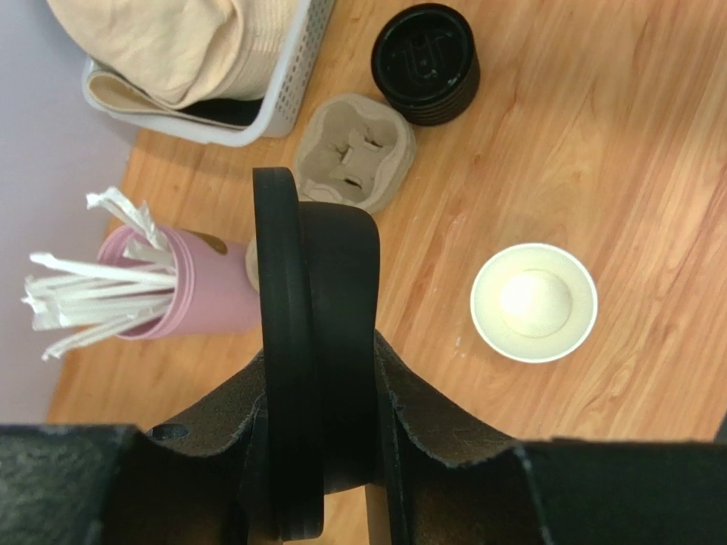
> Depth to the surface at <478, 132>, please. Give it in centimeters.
about 48.6 cm
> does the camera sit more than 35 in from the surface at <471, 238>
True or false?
false
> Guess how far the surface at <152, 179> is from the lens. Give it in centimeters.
about 63.0 cm
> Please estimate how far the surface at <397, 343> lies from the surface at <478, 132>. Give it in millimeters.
about 222 mm
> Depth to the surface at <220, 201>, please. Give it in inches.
about 23.2 in
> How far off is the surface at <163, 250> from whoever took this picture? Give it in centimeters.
about 42.9 cm
